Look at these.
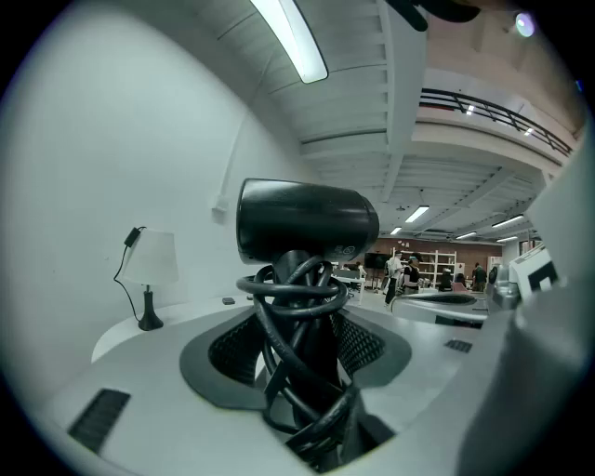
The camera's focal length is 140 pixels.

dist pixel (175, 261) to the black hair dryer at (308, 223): 57 cm
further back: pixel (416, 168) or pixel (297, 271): pixel (416, 168)
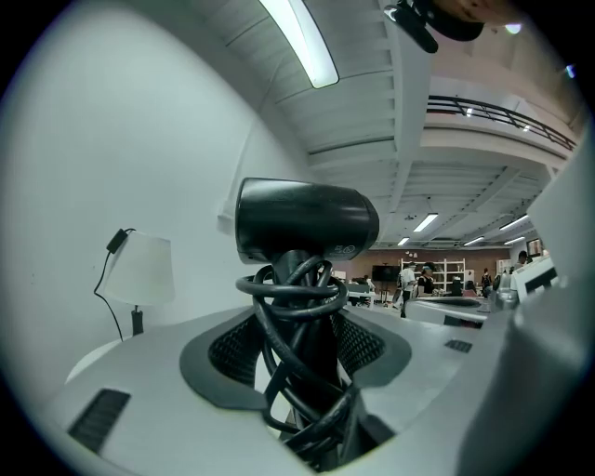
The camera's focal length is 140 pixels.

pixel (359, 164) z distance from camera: 182 cm
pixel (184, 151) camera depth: 47 cm
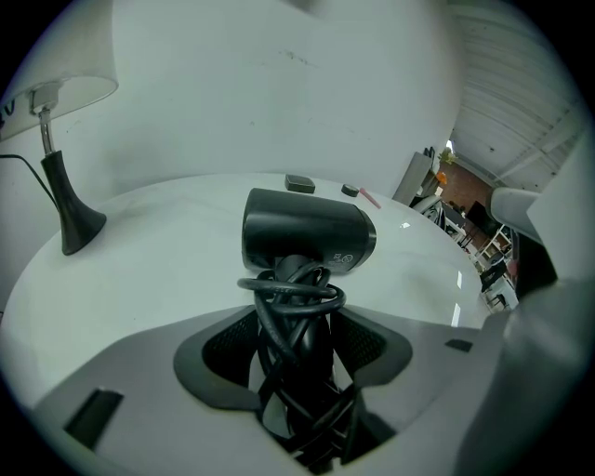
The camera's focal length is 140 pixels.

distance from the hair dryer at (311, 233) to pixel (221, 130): 31 cm
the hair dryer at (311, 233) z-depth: 11 cm
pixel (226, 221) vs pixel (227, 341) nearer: pixel (227, 341)
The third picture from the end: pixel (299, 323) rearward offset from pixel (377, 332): 2 cm
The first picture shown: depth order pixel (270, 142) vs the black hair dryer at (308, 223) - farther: pixel (270, 142)
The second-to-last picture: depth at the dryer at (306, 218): 11 cm
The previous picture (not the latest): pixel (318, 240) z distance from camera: 11 cm
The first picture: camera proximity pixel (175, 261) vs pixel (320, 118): pixel (175, 261)
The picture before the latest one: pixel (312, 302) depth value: 9 cm
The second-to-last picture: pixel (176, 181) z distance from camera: 46 cm
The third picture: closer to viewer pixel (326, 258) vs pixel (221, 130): pixel (326, 258)
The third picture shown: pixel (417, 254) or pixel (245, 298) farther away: pixel (417, 254)
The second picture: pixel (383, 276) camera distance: 453 cm
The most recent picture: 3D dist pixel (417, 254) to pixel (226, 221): 35 cm
